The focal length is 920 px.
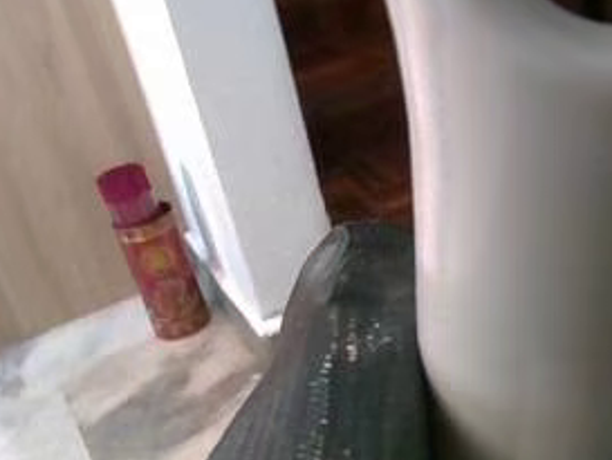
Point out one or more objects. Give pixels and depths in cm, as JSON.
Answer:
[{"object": "red canister", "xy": [155, 250], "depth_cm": 152.7}]

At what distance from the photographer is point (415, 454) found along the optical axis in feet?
0.22

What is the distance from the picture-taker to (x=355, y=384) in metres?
0.07

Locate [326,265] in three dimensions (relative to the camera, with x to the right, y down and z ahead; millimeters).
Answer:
(2, 3, 82)

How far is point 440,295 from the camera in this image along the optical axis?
0.06 m

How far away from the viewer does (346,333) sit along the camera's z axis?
2.80 inches

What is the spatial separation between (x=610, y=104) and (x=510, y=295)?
0.048ft

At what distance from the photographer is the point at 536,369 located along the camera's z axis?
0.06 metres

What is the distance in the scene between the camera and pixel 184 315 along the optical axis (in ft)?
5.21

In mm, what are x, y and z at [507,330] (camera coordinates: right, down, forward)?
(14, 7, 60)

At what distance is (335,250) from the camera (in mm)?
85

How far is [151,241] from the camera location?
4.987 ft
